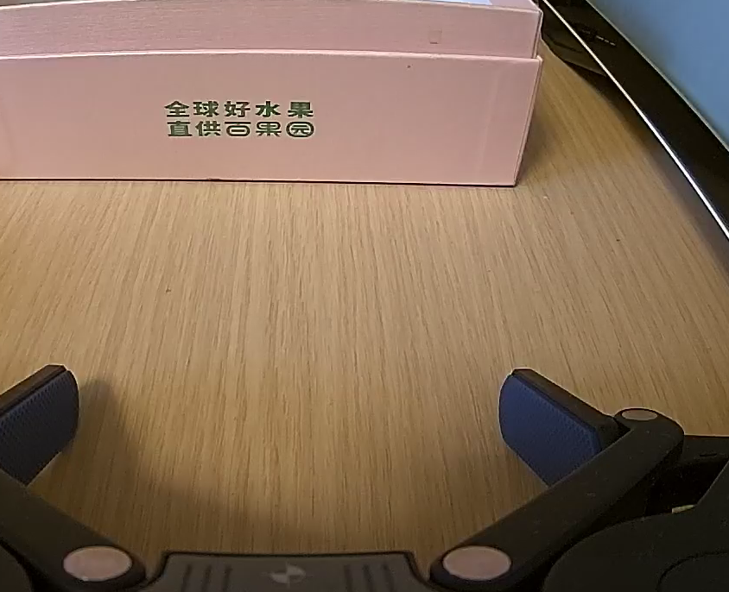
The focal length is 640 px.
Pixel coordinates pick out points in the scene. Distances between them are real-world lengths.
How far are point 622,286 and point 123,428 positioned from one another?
15.8cm

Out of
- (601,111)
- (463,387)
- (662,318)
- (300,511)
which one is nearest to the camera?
(300,511)

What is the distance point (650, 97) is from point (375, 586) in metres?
0.250

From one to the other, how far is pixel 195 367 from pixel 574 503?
114mm

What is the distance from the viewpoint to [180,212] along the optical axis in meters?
0.206

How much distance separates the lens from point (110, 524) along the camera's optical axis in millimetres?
127

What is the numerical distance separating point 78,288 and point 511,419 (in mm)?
126

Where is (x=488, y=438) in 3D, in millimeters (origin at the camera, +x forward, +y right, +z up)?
(156, 31, -36)

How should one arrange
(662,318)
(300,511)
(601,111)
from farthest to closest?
(601,111) → (662,318) → (300,511)

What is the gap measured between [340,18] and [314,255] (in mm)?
73

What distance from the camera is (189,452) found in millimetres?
145

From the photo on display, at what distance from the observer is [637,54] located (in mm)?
263

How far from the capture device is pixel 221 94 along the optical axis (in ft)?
0.635

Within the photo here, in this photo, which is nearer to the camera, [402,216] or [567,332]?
[567,332]

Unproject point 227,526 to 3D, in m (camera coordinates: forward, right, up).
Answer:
(0.132, -0.028, -0.051)

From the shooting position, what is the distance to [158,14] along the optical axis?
17.8 cm

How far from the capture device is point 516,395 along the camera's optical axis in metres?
0.126

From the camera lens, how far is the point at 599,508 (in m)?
0.070

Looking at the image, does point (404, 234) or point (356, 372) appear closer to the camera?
point (356, 372)

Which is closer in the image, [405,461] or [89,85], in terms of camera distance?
[405,461]

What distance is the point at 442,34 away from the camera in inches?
7.53

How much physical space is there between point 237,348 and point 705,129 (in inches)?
7.32

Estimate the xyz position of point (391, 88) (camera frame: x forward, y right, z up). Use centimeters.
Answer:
(20.0, 0.9, 6.6)
